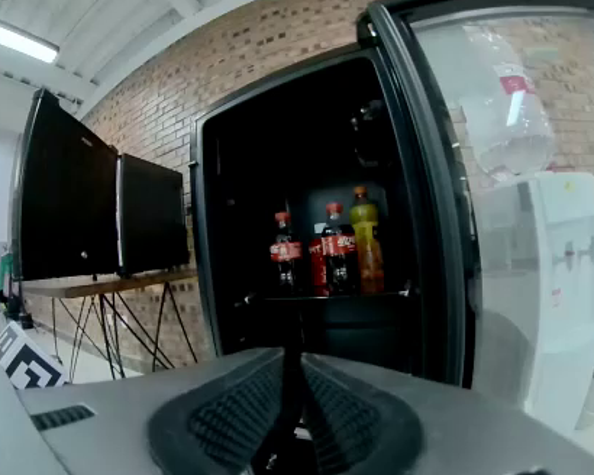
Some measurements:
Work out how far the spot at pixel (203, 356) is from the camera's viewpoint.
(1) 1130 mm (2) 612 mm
1
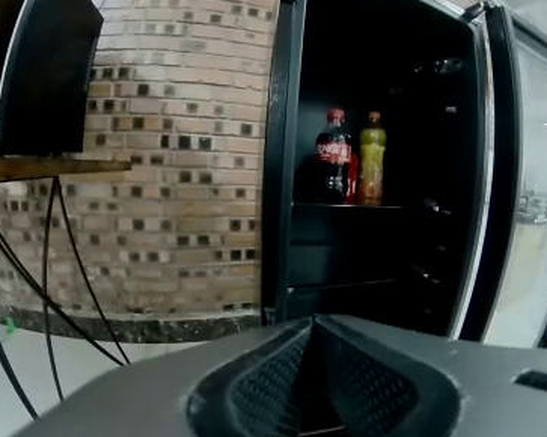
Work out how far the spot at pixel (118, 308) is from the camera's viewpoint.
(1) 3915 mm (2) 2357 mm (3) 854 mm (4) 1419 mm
3
